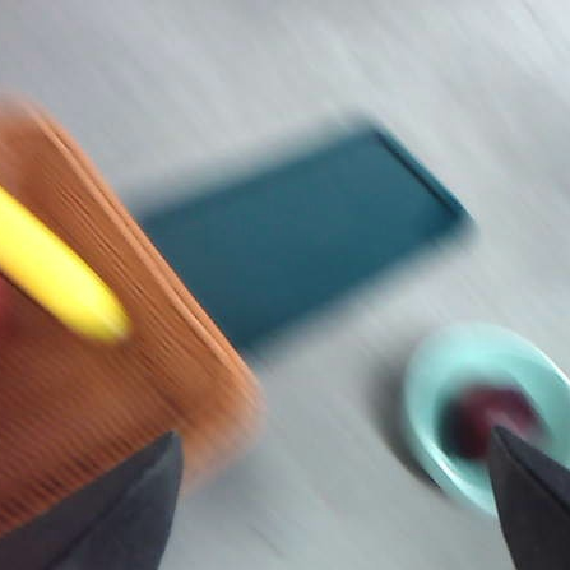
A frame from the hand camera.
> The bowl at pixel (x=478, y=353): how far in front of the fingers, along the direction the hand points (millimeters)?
281
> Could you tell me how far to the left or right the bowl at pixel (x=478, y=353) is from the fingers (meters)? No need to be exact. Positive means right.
0.10
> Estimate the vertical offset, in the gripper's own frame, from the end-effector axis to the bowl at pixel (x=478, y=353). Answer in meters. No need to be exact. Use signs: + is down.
0.11
